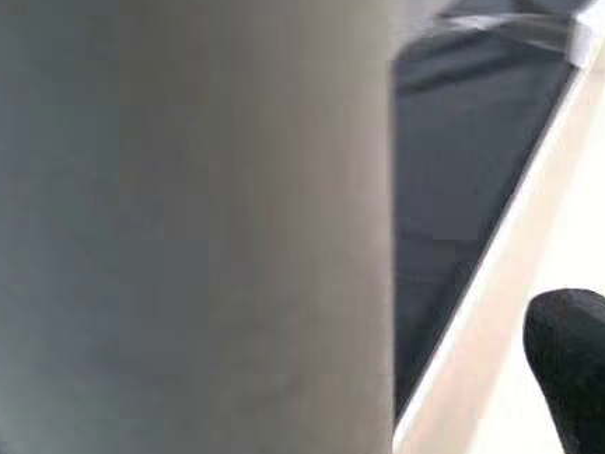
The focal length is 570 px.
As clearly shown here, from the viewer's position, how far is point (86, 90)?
0.044 m

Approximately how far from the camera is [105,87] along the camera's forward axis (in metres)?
0.045

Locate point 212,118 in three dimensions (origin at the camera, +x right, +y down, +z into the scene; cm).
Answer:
(-0.8, -0.9, 4.9)

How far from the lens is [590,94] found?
1.319 feet

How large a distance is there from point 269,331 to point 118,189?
0.020 meters

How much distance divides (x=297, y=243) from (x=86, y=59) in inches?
0.97

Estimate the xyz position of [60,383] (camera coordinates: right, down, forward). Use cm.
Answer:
(-2.3, 1.5, 5.3)

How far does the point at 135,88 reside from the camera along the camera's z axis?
0.045 metres

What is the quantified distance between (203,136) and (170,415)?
0.090 feet

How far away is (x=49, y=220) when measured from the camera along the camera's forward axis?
0.158 feet

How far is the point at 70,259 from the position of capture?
1.91 inches

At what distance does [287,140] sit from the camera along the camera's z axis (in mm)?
53

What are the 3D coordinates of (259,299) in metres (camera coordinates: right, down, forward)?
(-0.004, 0.007, 0.053)

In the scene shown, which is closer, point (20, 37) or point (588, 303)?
point (20, 37)

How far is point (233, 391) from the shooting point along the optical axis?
0.056 metres

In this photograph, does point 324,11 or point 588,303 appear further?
point 588,303

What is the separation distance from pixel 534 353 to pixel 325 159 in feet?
0.183

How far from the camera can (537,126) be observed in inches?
15.92
